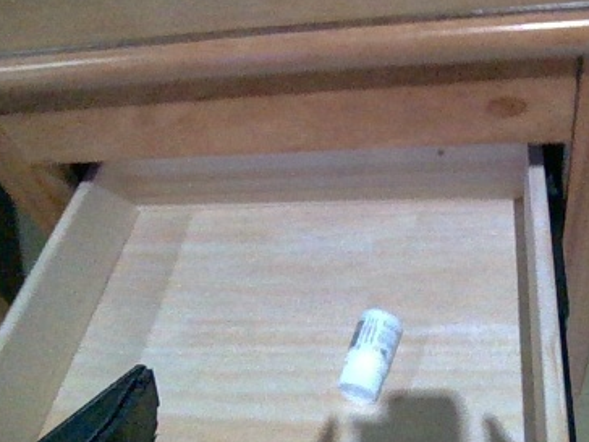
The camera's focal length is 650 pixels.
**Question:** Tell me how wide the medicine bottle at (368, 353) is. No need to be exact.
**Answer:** I'd estimate 3 cm.

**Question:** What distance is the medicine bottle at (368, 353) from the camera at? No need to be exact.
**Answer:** It's 43 cm away.

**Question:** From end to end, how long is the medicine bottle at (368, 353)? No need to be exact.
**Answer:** Roughly 6 cm.

